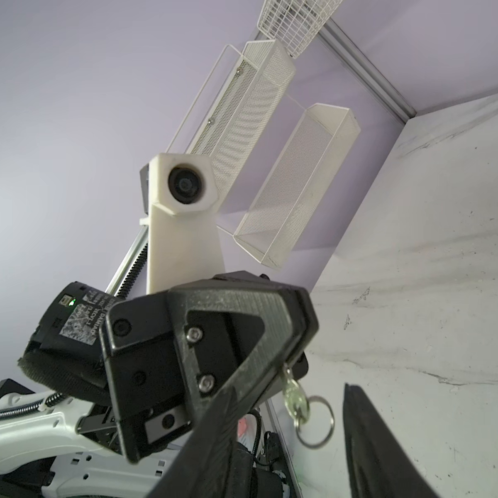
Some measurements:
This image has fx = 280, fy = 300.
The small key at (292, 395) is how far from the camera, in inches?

4.1 in

